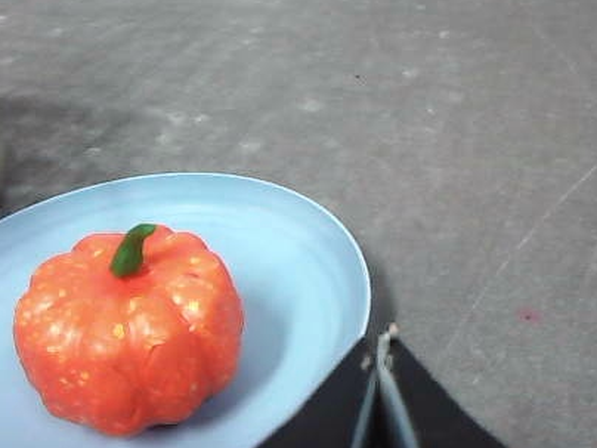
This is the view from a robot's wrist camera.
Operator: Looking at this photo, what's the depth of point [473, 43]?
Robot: ~21.2 in.
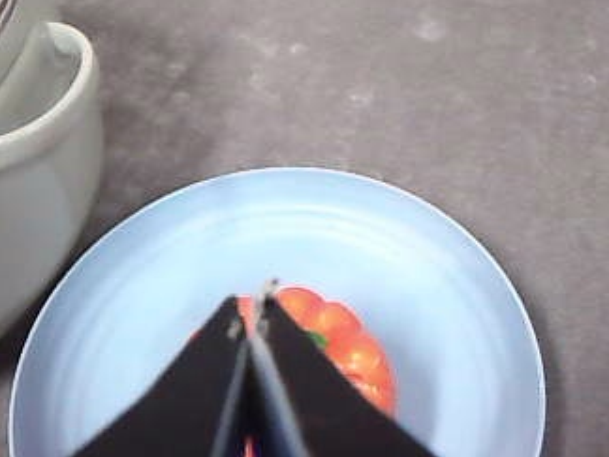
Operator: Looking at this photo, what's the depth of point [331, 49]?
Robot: ~18.7 in.
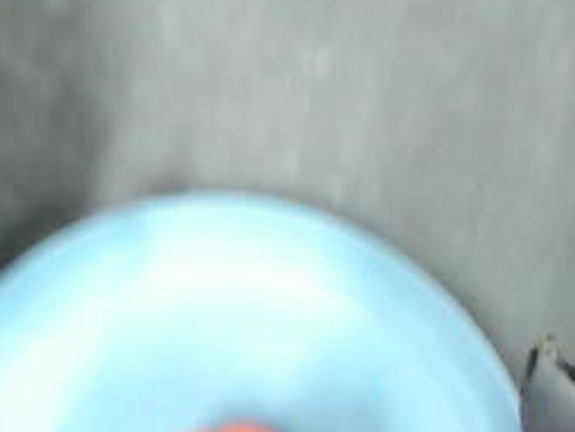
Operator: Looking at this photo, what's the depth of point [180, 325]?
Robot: ~13.7 in.
